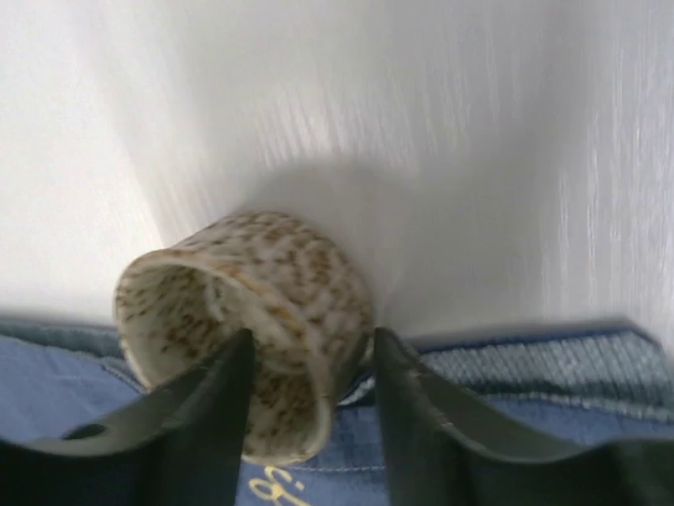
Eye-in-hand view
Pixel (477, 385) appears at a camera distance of 0.137 metres.
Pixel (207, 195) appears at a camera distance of 0.150 metres.
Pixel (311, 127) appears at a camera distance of 0.124 metres.
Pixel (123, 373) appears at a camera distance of 0.212 metres.
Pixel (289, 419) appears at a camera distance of 0.140 metres.
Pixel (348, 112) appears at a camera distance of 0.118 metres.
